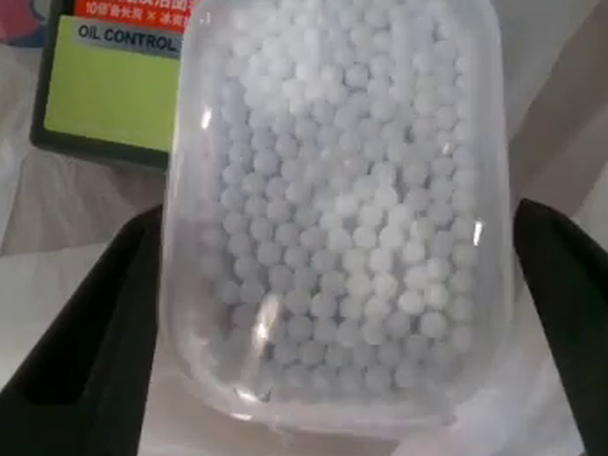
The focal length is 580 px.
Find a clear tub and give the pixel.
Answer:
(340, 182)

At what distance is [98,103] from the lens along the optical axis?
0.576 ft

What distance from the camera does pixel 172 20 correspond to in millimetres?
173

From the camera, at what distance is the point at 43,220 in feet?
0.67

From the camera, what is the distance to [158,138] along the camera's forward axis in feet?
0.57

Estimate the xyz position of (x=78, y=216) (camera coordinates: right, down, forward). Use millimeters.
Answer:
(-80, -4, 203)

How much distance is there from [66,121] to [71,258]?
0.167ft

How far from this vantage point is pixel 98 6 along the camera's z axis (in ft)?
0.57

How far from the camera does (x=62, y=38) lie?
0.579ft

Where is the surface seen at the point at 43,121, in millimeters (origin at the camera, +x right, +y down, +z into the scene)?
(-81, -33, 178)

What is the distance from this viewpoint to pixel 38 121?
178 mm

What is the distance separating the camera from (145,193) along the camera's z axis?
0.661ft
